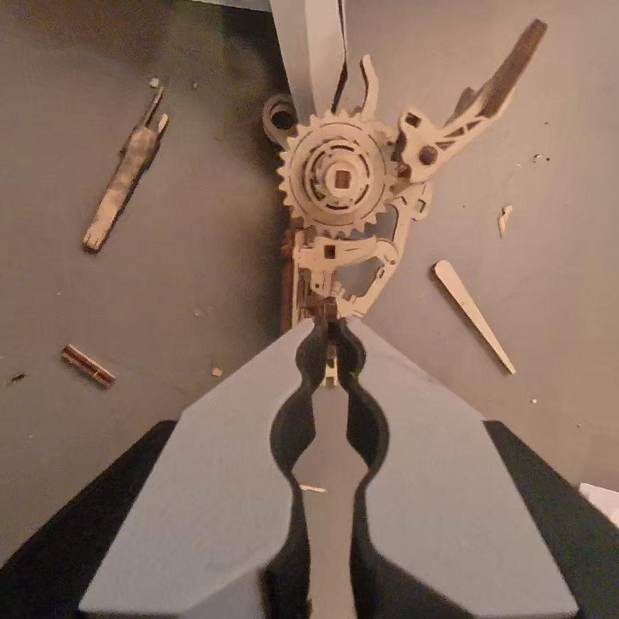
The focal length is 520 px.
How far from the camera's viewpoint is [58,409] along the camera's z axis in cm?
17.5

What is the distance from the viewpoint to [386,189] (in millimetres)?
151

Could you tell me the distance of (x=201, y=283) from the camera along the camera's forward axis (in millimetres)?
185

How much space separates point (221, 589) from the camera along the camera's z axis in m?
0.062

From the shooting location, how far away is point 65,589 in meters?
0.063

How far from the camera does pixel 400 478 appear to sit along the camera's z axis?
0.261 feet

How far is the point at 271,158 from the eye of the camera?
19.2cm

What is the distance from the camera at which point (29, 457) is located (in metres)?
0.172
